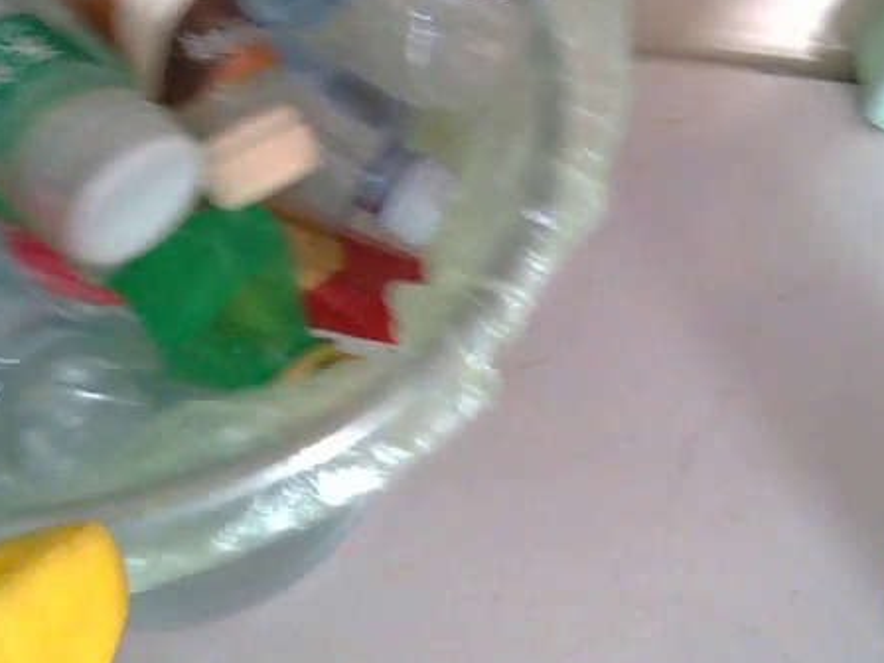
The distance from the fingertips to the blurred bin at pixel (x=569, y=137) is 137 mm.
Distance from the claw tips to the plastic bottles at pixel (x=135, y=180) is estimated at 127 mm.
